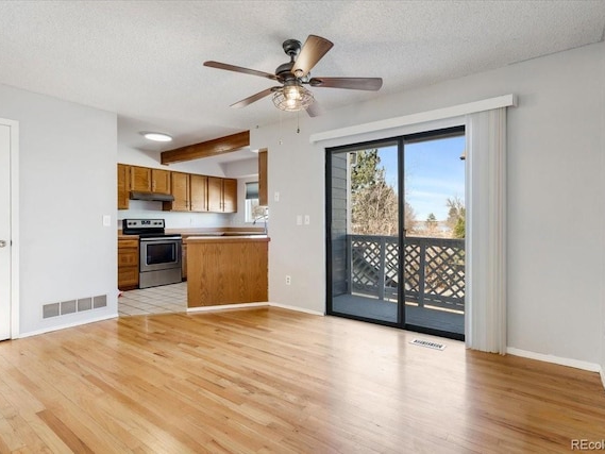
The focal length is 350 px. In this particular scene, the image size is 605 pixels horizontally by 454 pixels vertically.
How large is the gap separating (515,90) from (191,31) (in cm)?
255

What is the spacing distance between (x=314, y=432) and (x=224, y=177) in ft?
21.2

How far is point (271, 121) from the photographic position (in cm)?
451

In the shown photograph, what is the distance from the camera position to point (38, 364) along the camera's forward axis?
2.71 m

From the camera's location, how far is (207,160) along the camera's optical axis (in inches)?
287

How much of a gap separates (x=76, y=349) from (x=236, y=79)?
2761 mm

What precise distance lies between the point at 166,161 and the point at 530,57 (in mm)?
5667

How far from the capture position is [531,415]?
198 cm

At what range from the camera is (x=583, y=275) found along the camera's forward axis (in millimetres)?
2606

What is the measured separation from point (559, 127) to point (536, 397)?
6.42 ft

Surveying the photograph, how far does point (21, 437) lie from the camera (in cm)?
178

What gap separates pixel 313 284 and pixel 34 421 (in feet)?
9.38

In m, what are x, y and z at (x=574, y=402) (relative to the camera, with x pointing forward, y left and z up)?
(2.11, -1.64, -1.06)

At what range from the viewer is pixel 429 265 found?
436cm

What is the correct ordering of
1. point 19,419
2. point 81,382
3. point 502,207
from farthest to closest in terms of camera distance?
point 502,207 → point 81,382 → point 19,419

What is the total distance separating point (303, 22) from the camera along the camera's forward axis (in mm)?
2240

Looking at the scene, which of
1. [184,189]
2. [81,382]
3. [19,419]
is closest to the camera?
[19,419]

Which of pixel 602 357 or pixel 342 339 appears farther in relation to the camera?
pixel 342 339

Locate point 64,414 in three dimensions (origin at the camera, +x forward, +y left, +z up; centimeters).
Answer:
(199, 136, -107)

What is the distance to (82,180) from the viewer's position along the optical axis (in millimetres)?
3832

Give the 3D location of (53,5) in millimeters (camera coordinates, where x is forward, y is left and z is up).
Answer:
(2071, 1481, 1316)

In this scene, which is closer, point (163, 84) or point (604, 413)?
point (604, 413)

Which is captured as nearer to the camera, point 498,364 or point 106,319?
point 498,364
